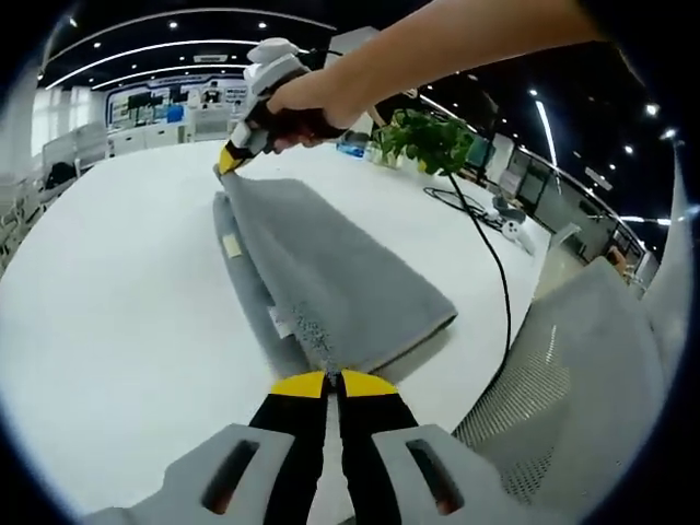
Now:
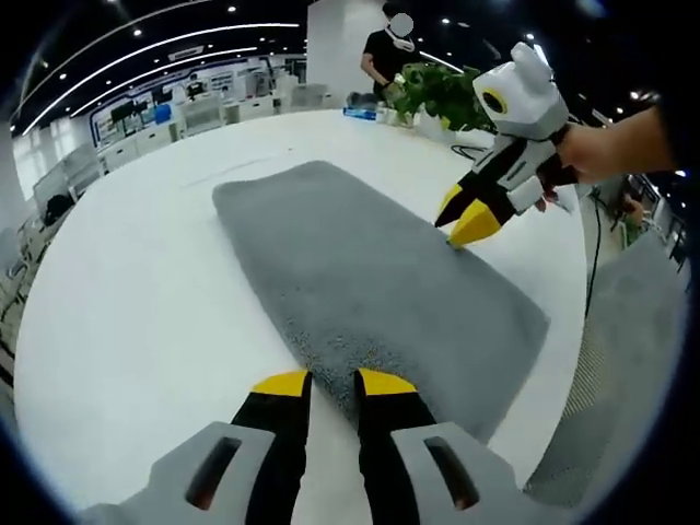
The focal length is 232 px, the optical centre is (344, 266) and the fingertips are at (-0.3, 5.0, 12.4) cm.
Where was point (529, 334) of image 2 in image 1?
[433, 320]
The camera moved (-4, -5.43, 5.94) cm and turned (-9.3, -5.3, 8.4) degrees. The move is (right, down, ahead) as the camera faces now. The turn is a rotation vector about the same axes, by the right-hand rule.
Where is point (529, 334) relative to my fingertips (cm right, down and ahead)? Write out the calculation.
Match in image 1: (433, 320)
Lens distortion: too large to triangulate
Depth by eye ≈ 13.7 cm
Right of the camera ≈ 15.0 cm
Down from the camera ≈ 5.5 cm
Offset = (right, down, depth) - fingertips = (15.0, 5.5, 13.7) - (-0.3, 5.0, 12.4) = (15.3, 0.5, 1.3) cm
Would closing now pinch that exact spot? no
